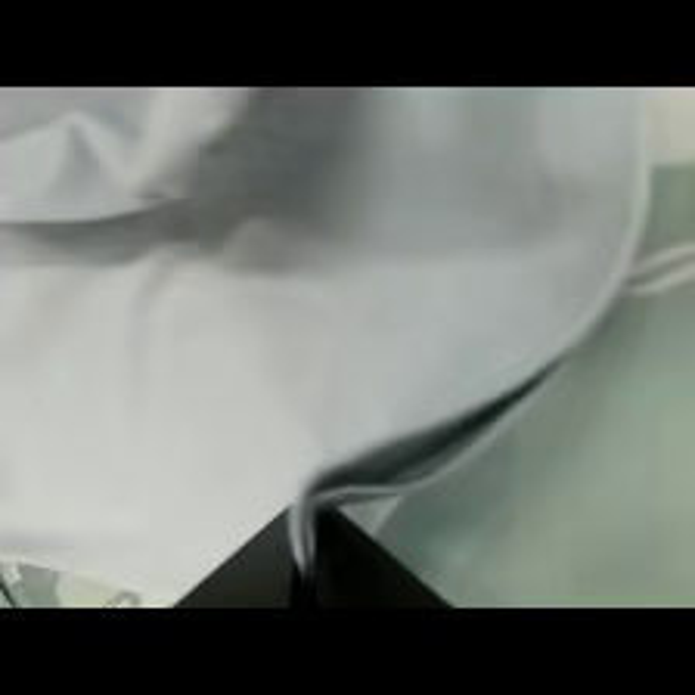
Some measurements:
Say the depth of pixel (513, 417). ~18.3 centimetres
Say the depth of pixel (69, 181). ~22.9 centimetres
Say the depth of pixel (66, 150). ~22.4 centimetres
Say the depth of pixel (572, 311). ~16.3 centimetres
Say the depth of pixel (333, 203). ~18.4 centimetres
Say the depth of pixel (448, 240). ~17.3 centimetres
